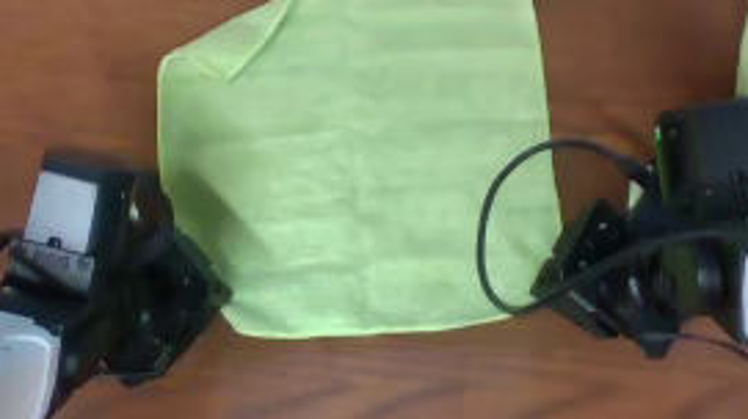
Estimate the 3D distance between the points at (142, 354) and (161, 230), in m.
0.08
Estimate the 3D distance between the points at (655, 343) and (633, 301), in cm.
5.3
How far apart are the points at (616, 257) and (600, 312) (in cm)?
3.9
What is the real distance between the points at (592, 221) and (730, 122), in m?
0.13
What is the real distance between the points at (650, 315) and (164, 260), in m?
0.31
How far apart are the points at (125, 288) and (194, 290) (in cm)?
5.2
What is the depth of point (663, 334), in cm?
83.4
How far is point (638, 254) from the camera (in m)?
0.79
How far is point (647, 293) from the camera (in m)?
0.78
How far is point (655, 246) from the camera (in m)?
0.78
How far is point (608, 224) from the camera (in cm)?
82.2
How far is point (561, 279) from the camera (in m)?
0.81
